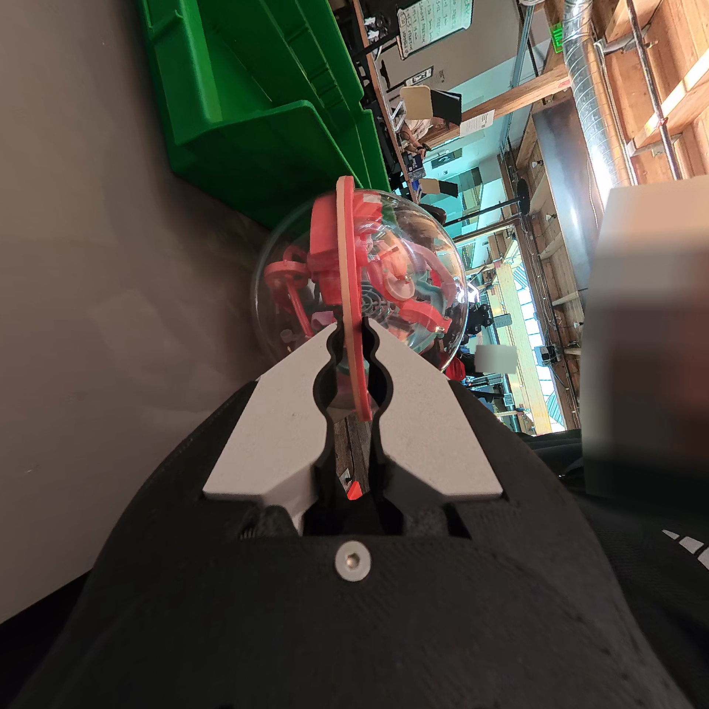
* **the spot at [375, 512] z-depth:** 28.3 cm
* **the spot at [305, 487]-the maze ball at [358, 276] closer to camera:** the spot at [305, 487]
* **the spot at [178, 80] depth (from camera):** 16.1 cm
